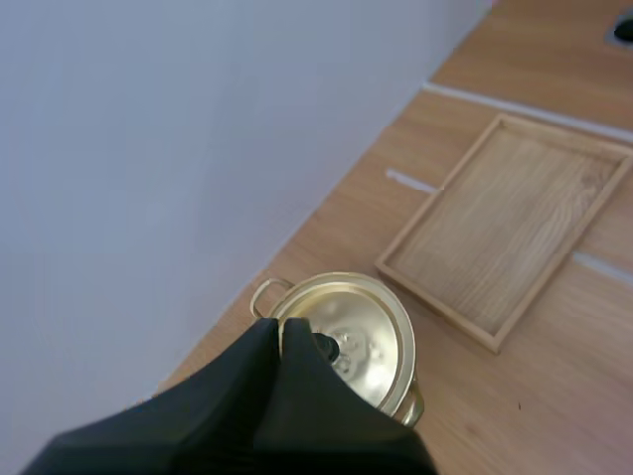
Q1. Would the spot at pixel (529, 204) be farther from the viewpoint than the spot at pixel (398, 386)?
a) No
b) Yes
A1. b

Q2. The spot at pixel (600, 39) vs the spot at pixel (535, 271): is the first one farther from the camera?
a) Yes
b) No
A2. a

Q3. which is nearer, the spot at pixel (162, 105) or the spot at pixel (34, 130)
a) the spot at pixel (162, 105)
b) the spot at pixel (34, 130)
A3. b

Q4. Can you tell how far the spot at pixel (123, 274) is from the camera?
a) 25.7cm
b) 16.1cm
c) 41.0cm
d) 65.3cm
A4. c

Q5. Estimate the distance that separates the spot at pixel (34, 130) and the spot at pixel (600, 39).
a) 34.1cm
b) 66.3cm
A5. b

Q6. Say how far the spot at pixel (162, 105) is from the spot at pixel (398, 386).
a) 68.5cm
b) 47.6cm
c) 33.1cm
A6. c

